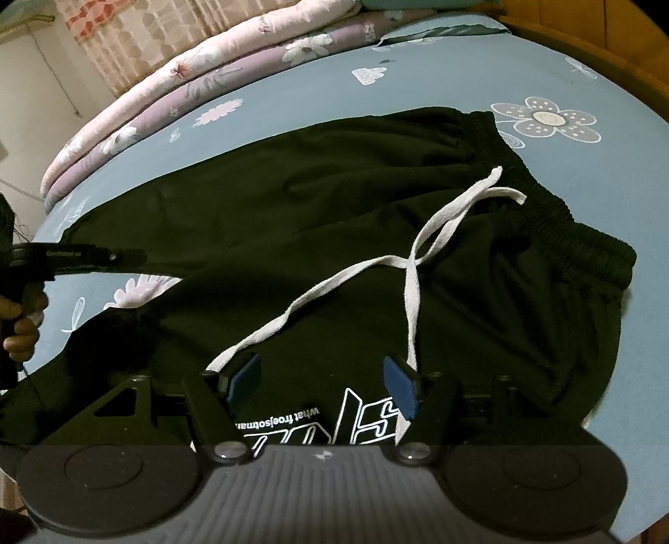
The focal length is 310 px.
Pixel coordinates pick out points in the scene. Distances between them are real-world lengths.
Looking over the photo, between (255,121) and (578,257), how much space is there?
55.3 cm

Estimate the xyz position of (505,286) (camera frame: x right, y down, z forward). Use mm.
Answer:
(116, -2, 177)

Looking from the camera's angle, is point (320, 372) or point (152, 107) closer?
point (320, 372)

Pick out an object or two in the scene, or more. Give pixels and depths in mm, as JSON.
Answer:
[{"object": "white drawstring", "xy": [418, 251], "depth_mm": 212}, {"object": "printed white lettering", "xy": [342, 409], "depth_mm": 179}, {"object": "blue flowered bed sheet", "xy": [418, 87], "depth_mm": 418}]

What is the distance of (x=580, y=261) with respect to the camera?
15.3 cm

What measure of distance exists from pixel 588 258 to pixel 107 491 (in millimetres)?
244

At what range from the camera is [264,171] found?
14.50 inches

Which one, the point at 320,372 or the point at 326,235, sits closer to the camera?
the point at 320,372

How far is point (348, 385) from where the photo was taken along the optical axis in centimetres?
18.6

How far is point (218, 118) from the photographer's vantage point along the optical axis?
0.630 m

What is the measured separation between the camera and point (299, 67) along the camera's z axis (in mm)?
733

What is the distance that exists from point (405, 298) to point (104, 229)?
1.847 feet

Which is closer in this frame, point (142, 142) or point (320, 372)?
point (320, 372)

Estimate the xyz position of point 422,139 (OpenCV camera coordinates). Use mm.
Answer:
(101, -155, 287)

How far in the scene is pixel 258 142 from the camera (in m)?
0.427

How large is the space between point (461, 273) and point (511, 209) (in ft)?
0.229

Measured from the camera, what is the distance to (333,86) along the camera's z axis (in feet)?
1.699

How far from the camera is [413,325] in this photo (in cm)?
18.3
